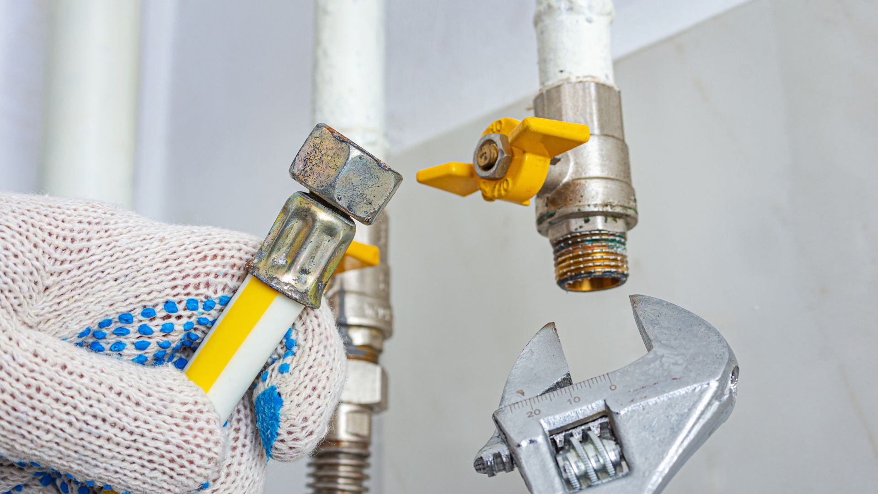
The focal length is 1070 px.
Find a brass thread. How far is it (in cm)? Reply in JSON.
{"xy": [590, 260], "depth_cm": 29.9}
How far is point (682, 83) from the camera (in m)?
0.370
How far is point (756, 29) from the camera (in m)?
0.352
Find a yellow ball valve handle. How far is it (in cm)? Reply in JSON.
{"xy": [508, 159], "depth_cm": 28.7}
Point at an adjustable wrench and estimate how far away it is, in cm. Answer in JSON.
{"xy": [613, 409], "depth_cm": 22.2}
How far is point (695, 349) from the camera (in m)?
0.228
